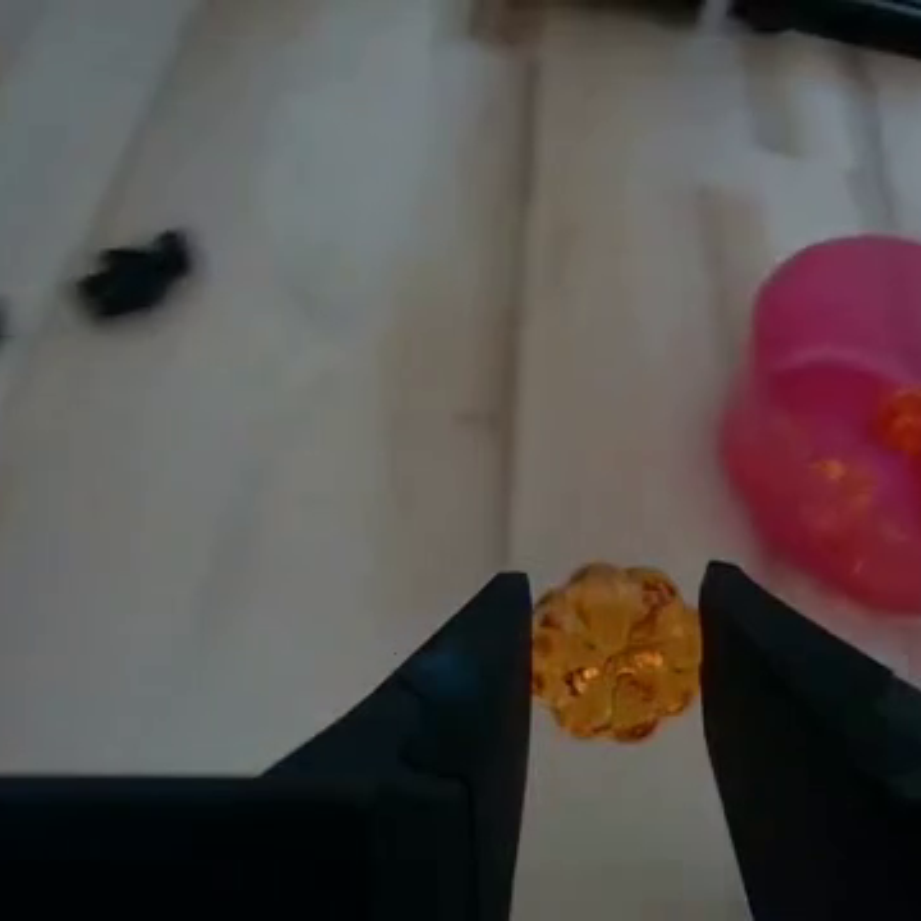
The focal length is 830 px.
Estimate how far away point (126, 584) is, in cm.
20.2
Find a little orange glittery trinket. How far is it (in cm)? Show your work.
Pixel: (612, 628)
Opposite edges: (616, 569), (616, 740)
Apparent span = 740 - 569 = 171 px
Physical span ≈ 2.2 cm
Depth = focal length * physical span / apparent span = 830 * 2.2 / 171 = 10.7 cm
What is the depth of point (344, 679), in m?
0.200
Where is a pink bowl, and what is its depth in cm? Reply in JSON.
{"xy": [886, 318], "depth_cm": 26.8}
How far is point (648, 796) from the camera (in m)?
0.199
